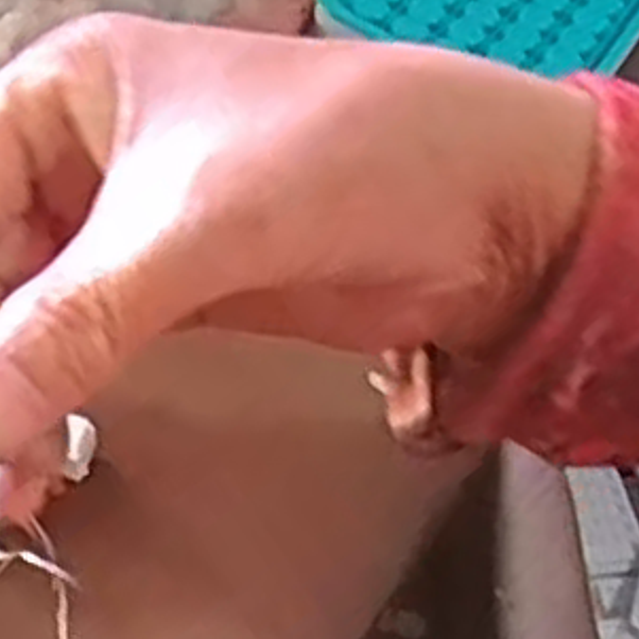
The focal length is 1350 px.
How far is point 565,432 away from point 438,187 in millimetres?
71

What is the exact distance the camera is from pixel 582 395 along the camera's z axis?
26.6 cm

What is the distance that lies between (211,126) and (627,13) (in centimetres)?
30.7

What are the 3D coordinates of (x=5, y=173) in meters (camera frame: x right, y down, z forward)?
(-0.053, -0.025, 0.226)

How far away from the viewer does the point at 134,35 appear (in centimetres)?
23.2

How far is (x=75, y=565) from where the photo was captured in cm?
35.5

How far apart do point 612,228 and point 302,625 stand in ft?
0.539

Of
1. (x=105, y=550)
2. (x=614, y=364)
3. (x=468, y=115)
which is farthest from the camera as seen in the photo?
(x=105, y=550)

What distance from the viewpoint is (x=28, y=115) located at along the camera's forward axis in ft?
0.738

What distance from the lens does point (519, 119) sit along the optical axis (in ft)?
0.763

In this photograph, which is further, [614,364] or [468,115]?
[614,364]

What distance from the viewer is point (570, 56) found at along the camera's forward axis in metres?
0.469

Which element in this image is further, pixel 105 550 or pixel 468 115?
pixel 105 550

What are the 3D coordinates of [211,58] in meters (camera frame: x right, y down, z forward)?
(-0.018, -0.044, 0.229)

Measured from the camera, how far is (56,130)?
0.227 meters

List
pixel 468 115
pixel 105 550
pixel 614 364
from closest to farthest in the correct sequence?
1. pixel 468 115
2. pixel 614 364
3. pixel 105 550

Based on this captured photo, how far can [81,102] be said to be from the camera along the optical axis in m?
0.224

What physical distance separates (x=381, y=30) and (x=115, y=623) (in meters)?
0.220

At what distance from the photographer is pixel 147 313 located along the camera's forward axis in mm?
209

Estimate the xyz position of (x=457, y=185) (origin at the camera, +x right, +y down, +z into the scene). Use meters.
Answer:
(0.023, -0.022, 0.226)

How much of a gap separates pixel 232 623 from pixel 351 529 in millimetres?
44
